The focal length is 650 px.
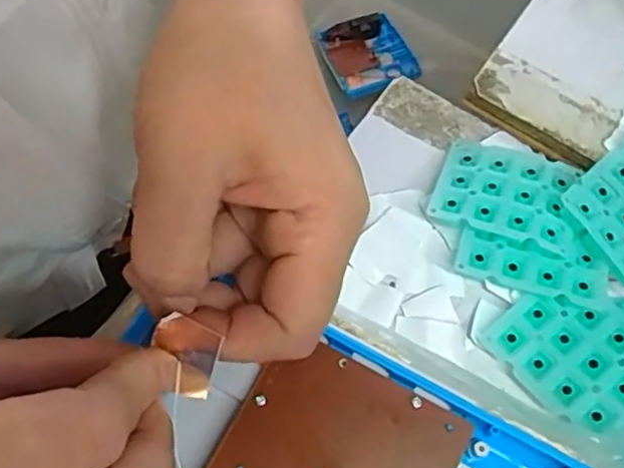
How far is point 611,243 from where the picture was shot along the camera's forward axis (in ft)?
0.871

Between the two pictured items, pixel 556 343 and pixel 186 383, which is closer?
pixel 186 383

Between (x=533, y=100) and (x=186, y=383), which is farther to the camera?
(x=533, y=100)

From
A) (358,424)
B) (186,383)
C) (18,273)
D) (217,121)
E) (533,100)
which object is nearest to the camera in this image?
(217,121)

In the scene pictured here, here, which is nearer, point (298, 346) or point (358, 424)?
point (298, 346)

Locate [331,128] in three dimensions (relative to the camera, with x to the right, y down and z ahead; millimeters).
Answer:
(6, -32, 196)

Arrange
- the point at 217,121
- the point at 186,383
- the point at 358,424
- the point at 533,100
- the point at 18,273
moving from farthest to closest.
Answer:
the point at 533,100 > the point at 18,273 > the point at 358,424 > the point at 186,383 > the point at 217,121

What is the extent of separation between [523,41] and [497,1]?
0.669 m

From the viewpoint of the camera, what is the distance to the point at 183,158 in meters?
0.176

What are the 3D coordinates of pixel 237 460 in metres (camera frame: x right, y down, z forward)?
(-0.025, 0.076, 0.216)

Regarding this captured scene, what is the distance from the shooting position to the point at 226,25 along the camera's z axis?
19.0 cm

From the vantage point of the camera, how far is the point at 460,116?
31.3 cm

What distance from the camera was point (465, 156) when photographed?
0.971 ft

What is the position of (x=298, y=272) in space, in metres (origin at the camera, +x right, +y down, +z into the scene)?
(-0.004, 0.011, 0.190)

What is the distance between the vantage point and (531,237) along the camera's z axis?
0.265m

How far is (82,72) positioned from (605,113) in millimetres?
225

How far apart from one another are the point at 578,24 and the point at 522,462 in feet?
0.702

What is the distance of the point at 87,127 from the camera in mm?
228

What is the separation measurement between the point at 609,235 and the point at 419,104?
10.6cm

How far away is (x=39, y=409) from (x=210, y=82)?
96 millimetres

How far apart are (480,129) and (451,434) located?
15.1 cm

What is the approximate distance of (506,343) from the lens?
0.873 ft

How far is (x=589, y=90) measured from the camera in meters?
0.304
